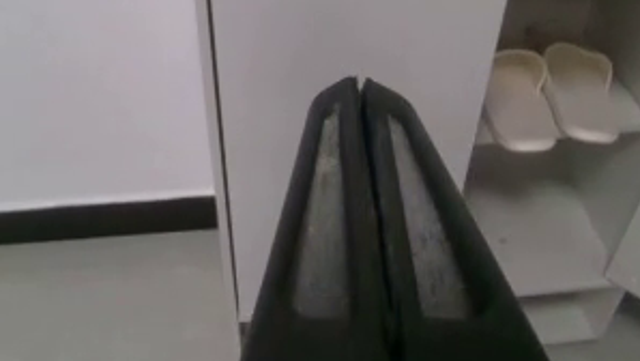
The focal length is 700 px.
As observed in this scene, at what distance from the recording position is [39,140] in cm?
95.9

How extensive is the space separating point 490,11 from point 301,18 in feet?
0.513

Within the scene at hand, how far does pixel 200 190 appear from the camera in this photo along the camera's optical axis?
1.058m

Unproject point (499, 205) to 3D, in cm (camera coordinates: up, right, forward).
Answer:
(-3.3, 24.9, 99.6)

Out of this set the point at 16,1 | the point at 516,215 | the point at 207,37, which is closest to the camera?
the point at 207,37

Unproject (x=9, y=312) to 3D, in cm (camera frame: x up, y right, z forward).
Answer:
(-18.7, -44.4, 101.1)

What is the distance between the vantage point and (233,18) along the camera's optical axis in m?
0.531

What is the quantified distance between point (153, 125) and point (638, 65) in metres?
0.620

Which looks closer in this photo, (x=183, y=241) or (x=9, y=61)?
(x=9, y=61)

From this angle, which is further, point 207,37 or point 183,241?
point 183,241

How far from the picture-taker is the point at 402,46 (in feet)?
1.913

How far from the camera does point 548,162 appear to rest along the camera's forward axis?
1.049 metres

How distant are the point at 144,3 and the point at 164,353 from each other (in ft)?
1.550

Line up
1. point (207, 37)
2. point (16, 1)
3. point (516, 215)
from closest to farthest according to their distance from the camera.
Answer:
point (207, 37), point (16, 1), point (516, 215)

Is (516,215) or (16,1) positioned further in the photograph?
(516,215)

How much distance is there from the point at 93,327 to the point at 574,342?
26.73 inches

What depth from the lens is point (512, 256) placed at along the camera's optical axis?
937 millimetres

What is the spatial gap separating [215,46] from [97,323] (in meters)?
0.600

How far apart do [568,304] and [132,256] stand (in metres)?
0.641

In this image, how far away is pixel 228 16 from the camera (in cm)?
52.9

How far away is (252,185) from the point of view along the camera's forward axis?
0.667 metres

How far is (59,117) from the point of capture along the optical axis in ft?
3.063

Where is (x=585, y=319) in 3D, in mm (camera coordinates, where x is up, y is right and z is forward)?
(-192, 370, 1011)
